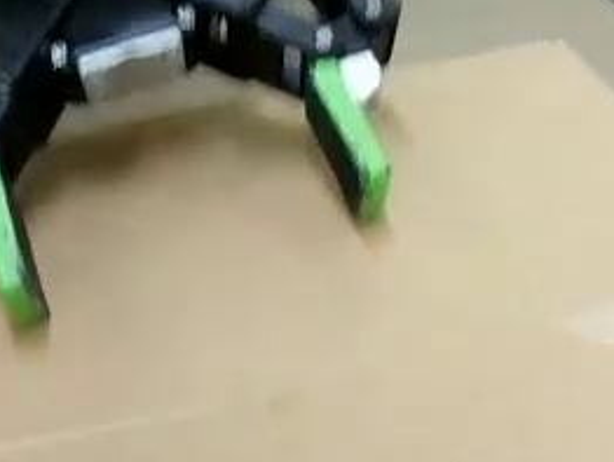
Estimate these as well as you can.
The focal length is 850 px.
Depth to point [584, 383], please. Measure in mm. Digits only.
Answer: 180
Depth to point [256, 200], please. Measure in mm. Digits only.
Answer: 236
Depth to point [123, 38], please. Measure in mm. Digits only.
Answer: 230
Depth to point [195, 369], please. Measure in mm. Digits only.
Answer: 191
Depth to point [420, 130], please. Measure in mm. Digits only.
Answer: 257
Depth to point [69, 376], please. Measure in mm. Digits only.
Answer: 191
